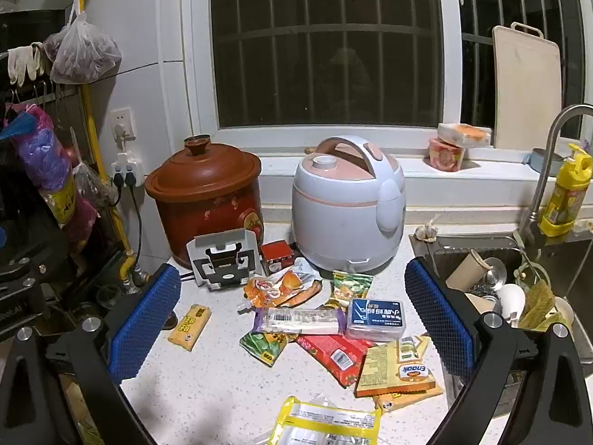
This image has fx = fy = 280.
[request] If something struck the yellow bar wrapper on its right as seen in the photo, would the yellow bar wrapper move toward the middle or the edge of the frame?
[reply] the edge
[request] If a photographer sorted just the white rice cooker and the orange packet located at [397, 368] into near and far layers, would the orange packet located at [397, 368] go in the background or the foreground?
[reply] the foreground
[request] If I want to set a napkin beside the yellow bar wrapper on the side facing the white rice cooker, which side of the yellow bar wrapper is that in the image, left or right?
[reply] right
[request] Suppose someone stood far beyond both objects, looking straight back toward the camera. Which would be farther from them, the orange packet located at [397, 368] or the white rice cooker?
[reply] the orange packet
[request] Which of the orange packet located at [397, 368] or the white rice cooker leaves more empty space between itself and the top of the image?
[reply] the orange packet
